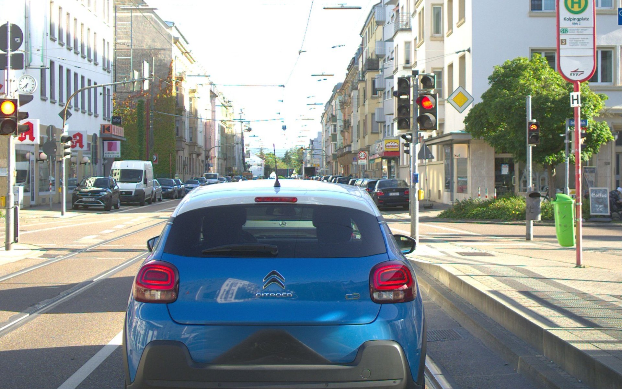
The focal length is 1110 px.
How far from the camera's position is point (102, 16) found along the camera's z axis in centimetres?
6794

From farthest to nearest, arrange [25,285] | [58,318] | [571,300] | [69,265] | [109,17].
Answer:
1. [109,17]
2. [69,265]
3. [25,285]
4. [58,318]
5. [571,300]

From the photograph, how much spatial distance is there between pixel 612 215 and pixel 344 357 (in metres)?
34.2

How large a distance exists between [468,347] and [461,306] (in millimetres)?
2023

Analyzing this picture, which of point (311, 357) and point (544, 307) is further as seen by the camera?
point (544, 307)

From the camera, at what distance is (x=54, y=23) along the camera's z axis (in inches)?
2004

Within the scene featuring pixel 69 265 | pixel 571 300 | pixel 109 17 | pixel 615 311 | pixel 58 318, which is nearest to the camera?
pixel 615 311

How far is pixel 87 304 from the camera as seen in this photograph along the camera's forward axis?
13182mm

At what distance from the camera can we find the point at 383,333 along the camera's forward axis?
5.85 metres

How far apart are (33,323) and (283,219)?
6.30m

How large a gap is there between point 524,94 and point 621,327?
100ft

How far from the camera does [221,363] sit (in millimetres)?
5786

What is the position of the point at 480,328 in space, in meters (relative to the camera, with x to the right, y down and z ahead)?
(1.64, 1.31, 10.60)

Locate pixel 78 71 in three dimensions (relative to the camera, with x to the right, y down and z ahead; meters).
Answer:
(-12.71, -6.52, 61.34)

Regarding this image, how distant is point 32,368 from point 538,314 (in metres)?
4.29

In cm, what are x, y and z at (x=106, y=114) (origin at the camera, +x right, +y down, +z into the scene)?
(-1259, -466, 6891)

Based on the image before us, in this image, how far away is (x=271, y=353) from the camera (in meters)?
5.63

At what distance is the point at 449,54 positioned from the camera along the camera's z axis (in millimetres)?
56603

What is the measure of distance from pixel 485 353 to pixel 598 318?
1.01 metres

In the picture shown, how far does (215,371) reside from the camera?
5.78 meters

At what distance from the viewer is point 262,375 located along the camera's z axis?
5.82 metres

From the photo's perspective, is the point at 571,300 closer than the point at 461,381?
No

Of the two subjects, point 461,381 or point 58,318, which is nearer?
point 461,381
